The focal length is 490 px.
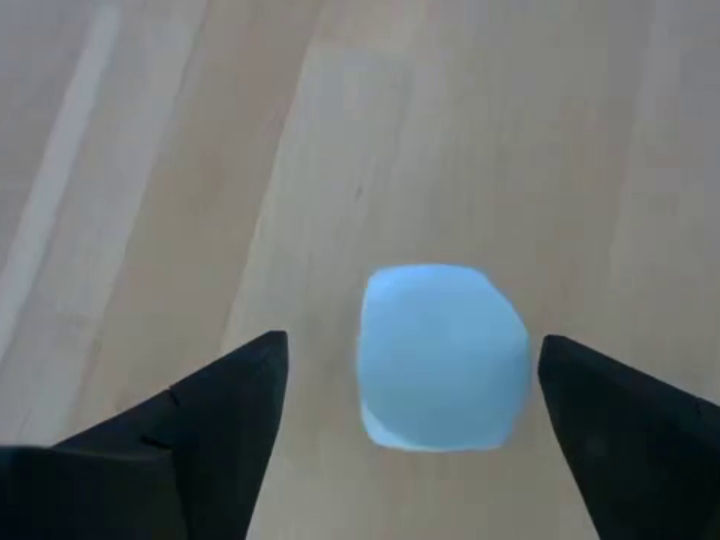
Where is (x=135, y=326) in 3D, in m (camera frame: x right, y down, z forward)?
(-0.088, 0.022, 0.192)

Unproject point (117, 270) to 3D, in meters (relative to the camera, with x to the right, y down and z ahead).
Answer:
(-0.097, 0.000, 0.196)

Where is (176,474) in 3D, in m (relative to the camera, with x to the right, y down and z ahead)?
(-0.023, 0.025, 0.060)

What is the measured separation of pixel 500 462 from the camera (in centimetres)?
18.1

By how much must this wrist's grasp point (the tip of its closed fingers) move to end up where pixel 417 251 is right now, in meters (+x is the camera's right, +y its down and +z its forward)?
(0.010, -0.027, 0.085)

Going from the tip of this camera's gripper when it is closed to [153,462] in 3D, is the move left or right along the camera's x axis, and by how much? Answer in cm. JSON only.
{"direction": "left", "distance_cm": 3.7}

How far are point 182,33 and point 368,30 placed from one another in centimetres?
8.0

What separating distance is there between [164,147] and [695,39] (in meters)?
0.231

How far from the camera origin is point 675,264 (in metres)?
0.190

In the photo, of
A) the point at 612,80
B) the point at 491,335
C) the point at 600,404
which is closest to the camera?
the point at 600,404

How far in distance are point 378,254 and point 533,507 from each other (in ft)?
0.368

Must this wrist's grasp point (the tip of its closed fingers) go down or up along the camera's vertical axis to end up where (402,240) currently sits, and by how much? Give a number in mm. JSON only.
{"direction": "up", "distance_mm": 32}

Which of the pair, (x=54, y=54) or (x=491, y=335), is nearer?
(x=491, y=335)

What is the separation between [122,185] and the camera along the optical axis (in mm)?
201

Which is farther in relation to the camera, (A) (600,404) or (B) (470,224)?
(B) (470,224)

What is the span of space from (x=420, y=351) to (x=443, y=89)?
5.22 inches

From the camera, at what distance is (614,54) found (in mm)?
204

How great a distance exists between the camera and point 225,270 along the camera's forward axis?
19.5cm

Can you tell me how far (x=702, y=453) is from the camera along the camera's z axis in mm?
59

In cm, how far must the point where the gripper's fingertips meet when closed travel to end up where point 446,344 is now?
1.0

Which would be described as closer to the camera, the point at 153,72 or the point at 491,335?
the point at 491,335

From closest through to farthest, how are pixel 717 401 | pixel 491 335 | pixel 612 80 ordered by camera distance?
pixel 491 335
pixel 717 401
pixel 612 80

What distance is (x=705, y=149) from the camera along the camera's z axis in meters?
0.197

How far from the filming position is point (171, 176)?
7.93 inches

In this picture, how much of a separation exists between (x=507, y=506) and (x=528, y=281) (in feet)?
0.281

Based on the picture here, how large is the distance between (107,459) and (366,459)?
5.71 inches

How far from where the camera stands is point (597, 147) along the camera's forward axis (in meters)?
0.198
